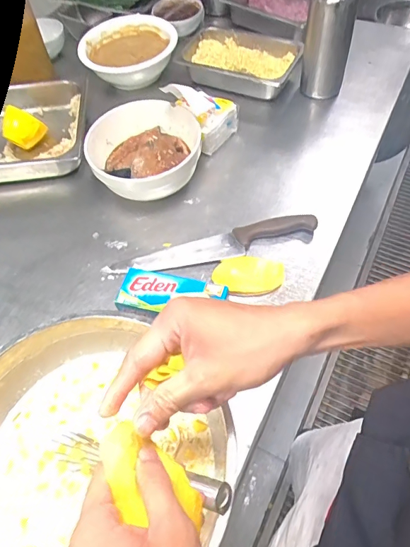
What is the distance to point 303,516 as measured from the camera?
1.480ft

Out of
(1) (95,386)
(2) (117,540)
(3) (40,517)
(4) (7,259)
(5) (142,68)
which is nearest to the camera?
(2) (117,540)

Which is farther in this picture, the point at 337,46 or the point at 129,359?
the point at 337,46

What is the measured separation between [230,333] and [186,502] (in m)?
0.13

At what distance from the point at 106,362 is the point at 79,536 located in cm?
29.1

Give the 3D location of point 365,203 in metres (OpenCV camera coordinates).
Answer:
(0.673, -0.292, 1.677)

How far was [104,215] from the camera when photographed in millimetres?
728

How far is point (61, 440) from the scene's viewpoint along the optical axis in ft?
1.53

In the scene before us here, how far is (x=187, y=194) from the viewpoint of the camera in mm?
743

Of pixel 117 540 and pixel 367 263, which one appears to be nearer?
pixel 117 540

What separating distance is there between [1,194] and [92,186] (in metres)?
0.18

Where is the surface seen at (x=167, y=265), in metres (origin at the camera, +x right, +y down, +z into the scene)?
(-0.063, -0.014, 0.670)

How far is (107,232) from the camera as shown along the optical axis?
707mm

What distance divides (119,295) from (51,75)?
0.63 meters

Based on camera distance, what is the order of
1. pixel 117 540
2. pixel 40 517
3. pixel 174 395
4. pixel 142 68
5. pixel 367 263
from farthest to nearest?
1. pixel 367 263
2. pixel 142 68
3. pixel 40 517
4. pixel 174 395
5. pixel 117 540

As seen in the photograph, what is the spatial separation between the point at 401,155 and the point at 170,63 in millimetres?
1104

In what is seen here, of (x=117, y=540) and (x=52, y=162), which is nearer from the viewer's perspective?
(x=117, y=540)

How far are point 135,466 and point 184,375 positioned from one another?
0.07m

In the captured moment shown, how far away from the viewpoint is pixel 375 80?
87.2 centimetres

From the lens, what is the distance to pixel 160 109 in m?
0.75

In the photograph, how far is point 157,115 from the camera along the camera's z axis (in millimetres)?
762

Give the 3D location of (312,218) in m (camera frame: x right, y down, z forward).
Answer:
(0.179, -0.093, 0.666)

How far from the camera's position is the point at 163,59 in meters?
0.87
